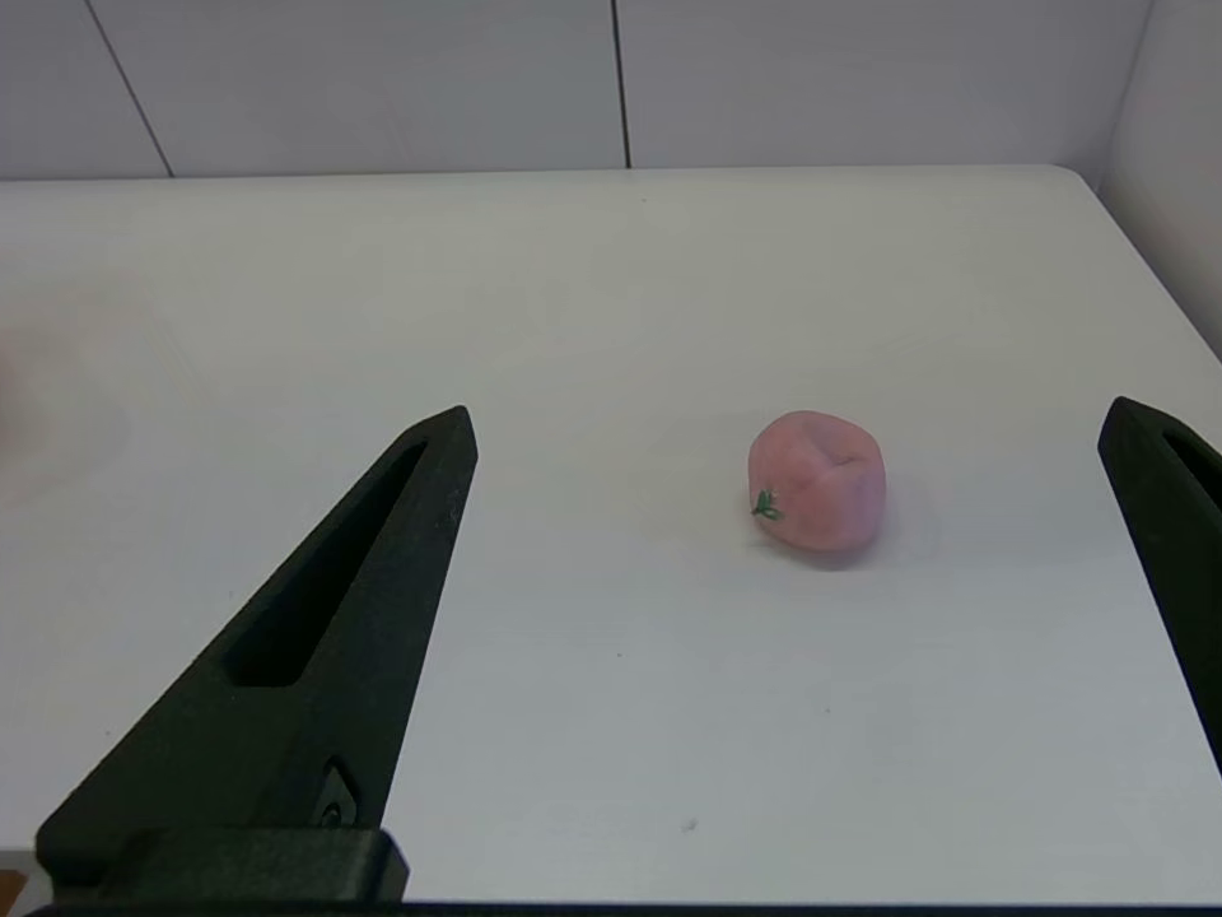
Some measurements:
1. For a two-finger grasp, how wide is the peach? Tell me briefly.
Approximately 6.0 cm.
